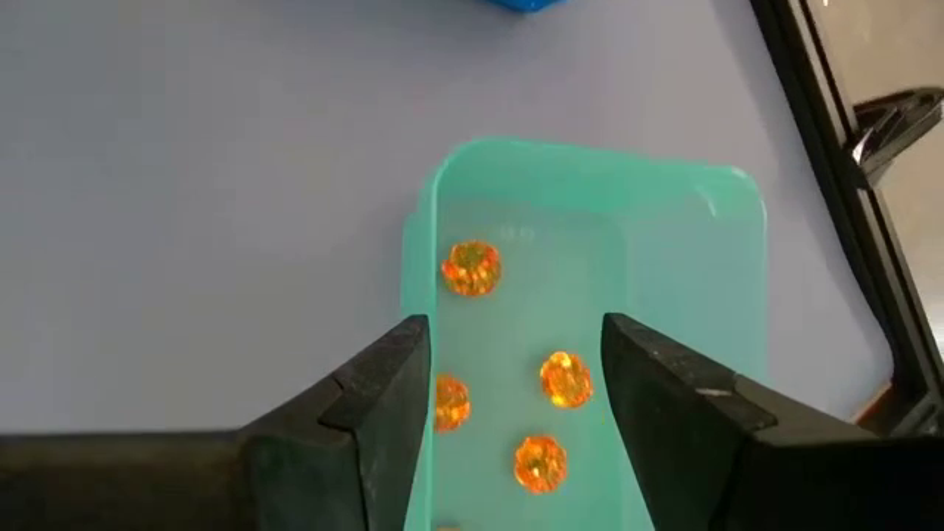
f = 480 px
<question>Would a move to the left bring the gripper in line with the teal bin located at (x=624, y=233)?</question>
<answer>no</answer>
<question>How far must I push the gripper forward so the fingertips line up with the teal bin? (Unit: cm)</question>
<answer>12.0 cm</answer>
